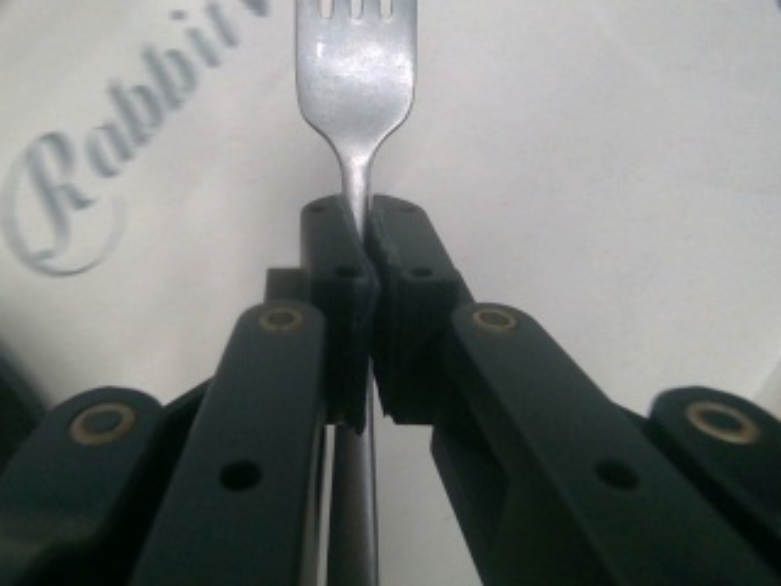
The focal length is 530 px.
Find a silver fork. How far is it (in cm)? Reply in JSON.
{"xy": [355, 47], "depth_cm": 10.3}
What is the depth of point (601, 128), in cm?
16.5
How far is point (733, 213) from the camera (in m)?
0.175
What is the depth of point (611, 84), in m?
0.166
